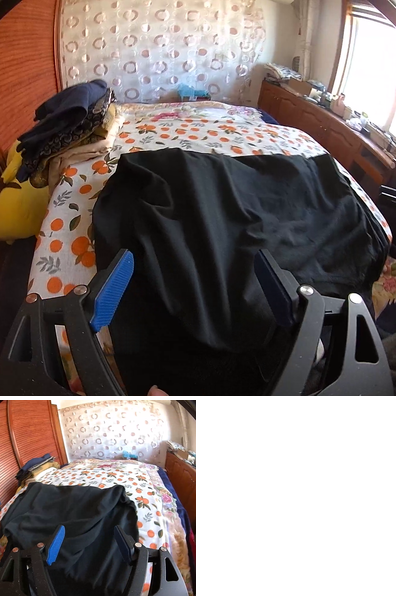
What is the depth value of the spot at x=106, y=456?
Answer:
203.3cm.
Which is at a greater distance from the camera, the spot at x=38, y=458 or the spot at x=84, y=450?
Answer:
The spot at x=84, y=450.
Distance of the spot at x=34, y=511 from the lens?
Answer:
21.2cm.
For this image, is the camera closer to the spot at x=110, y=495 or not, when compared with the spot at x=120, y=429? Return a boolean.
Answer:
True
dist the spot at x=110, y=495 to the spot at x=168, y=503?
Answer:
61.8cm.
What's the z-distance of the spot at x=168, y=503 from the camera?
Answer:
58.2cm.
